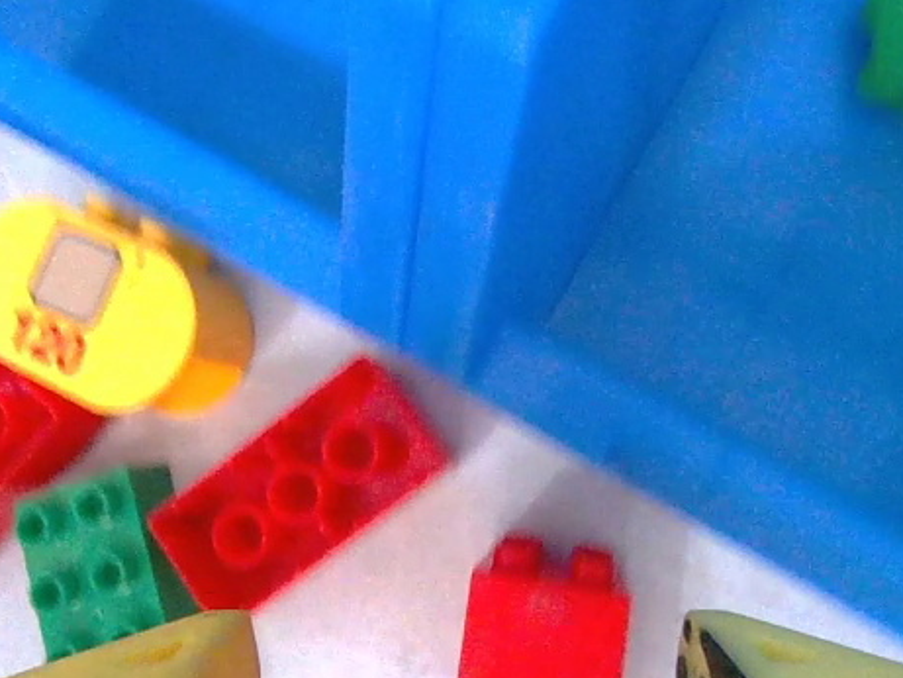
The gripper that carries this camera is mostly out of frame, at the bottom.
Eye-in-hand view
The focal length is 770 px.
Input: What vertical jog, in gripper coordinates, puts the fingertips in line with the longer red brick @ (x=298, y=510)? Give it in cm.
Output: down 3.4 centimetres
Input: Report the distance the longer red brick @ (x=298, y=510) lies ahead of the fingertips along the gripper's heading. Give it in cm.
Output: 7.3 centimetres
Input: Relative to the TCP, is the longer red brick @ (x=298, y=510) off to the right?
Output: no
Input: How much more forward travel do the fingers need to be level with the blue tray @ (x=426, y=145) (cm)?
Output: 3.3 centimetres
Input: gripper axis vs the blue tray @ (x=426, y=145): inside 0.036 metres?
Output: no
